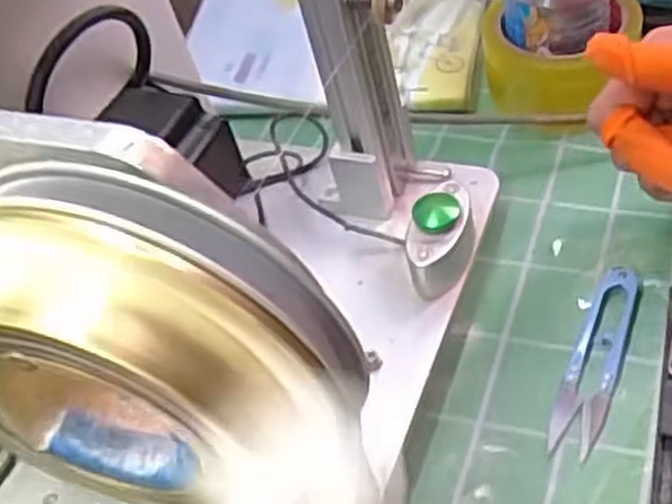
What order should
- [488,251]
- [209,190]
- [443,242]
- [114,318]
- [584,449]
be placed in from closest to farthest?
[114,318], [209,190], [584,449], [443,242], [488,251]

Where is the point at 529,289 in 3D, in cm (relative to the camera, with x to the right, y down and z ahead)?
(9.8, 2.0, 42.5)

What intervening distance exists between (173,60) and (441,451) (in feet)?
0.84

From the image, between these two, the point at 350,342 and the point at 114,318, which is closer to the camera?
the point at 114,318

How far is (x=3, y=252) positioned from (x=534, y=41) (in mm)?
350

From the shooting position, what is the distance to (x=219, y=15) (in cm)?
62.9

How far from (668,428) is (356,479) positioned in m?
0.19

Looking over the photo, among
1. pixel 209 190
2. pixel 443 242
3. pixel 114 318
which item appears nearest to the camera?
pixel 114 318

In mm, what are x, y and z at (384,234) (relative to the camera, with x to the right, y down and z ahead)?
(26, -9, 447)

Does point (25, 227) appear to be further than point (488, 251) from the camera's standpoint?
No

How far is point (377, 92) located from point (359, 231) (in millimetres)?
72

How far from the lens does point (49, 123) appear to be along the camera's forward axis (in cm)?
23.8

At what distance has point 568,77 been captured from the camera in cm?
47.9

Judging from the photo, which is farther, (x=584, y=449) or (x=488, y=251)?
(x=488, y=251)

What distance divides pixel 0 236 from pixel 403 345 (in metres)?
0.22

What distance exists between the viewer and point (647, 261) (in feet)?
1.38

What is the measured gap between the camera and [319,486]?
22.7 centimetres

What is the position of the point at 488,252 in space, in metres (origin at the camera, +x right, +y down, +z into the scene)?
(0.082, 0.001, 0.451)

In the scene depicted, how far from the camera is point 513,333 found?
0.41 metres

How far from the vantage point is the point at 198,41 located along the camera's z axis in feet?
2.06

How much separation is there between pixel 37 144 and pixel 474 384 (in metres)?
0.23

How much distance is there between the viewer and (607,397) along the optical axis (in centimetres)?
37.5

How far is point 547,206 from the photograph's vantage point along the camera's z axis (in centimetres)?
45.8
